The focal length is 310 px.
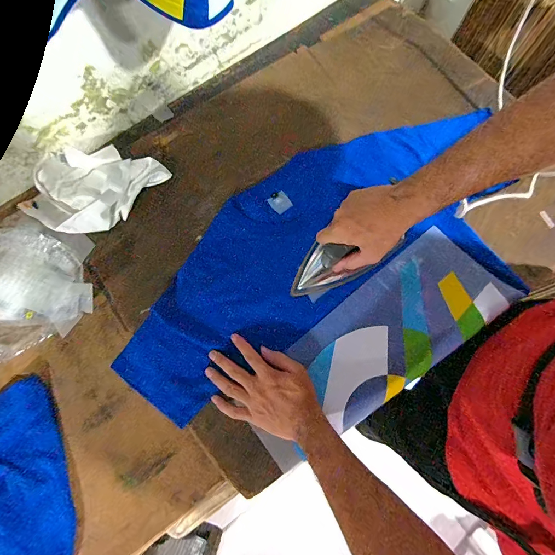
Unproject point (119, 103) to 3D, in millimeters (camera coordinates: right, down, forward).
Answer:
(-276, -304, 542)

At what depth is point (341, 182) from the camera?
554 millimetres

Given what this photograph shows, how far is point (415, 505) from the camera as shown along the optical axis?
1.223 m

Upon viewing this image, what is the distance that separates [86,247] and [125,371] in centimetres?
22.3

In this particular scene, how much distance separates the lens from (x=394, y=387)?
475 millimetres

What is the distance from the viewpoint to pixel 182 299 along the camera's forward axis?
50.6cm

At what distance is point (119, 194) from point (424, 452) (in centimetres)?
67.5

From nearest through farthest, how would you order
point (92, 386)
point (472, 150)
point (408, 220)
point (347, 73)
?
1. point (472, 150)
2. point (408, 220)
3. point (92, 386)
4. point (347, 73)

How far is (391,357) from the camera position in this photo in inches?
19.09

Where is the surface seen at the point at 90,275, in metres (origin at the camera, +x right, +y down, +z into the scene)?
(-0.311, -0.003, 0.514)

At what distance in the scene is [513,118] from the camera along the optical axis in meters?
0.282

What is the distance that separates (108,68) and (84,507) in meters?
0.661

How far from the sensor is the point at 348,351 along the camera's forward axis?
19.24 inches

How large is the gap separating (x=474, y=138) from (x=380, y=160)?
0.259m

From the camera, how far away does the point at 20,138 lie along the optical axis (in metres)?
0.491

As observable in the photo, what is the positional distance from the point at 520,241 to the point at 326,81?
0.456 meters

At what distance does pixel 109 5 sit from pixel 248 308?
465mm

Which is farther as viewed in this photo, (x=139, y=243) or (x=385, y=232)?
(x=139, y=243)

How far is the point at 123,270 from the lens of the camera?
51.9 centimetres

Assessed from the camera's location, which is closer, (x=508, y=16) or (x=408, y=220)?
(x=408, y=220)

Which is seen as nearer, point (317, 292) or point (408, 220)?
point (408, 220)

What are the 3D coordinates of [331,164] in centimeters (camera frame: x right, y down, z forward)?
(9.6, -20.2, 55.5)

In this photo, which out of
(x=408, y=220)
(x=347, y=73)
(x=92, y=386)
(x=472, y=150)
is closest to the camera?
(x=472, y=150)
